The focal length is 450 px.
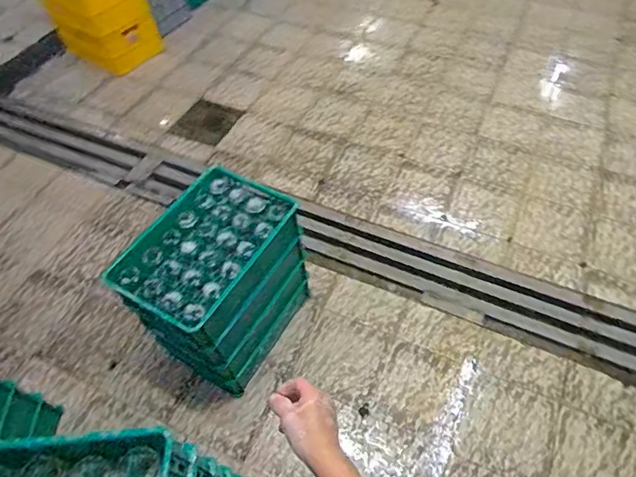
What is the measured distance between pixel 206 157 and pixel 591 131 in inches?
79.15

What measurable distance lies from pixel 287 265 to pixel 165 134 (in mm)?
1273

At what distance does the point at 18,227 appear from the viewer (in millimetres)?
1991

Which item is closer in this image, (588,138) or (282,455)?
(282,455)

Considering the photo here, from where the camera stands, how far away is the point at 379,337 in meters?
1.668

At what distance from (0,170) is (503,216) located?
232.7 cm

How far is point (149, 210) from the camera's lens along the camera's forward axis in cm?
207.7

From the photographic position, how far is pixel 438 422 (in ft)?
4.864

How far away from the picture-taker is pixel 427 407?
1515 mm

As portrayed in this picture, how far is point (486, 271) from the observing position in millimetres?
1794

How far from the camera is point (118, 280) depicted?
1238 mm

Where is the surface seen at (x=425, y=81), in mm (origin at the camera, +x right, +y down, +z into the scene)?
(636, -926, 2603)

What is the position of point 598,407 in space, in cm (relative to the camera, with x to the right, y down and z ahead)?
(97.0, 58.6, 148.9)

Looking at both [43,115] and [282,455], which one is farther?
[43,115]

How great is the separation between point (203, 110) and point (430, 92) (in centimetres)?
126.0

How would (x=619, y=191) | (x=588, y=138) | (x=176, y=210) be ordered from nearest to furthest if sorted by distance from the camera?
(x=176, y=210) → (x=619, y=191) → (x=588, y=138)

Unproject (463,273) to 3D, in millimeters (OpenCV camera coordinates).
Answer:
(597, 144, 1798)

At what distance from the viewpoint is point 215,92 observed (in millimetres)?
2543

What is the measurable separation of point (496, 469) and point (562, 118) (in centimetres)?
186.3

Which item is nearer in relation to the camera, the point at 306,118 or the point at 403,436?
the point at 403,436

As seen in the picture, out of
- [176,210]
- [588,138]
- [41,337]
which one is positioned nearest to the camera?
[176,210]

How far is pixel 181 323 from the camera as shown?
117.3 centimetres

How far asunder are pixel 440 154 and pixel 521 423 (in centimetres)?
128.7
